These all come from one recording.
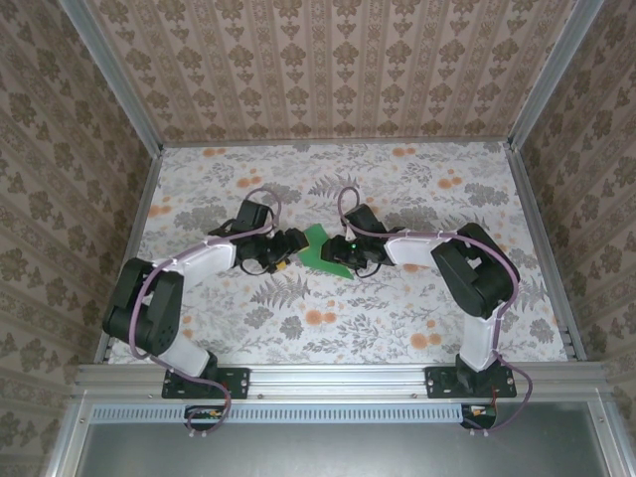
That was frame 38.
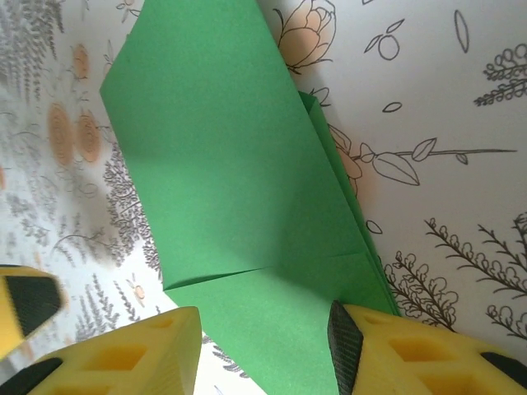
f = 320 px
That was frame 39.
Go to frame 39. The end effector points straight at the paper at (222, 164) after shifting 0.6 in left and 1.4 in up.
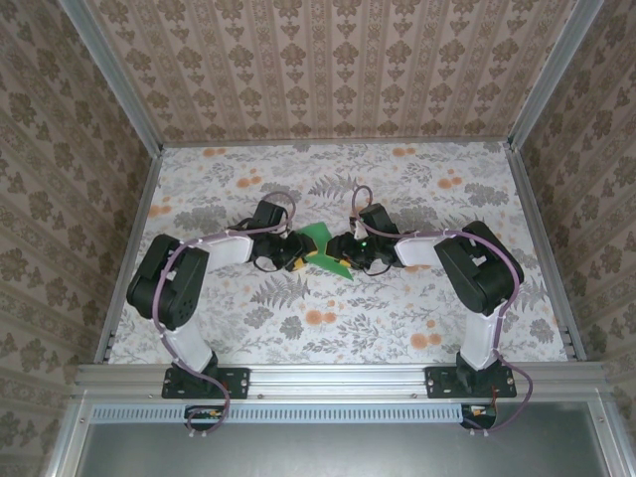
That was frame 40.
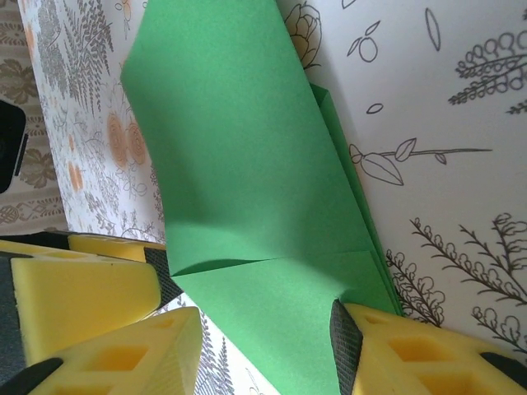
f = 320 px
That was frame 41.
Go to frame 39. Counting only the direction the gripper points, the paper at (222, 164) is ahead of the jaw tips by 1.4 in.
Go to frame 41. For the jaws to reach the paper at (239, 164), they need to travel 0.4 in left, 1.4 in up and 1.3 in forward.
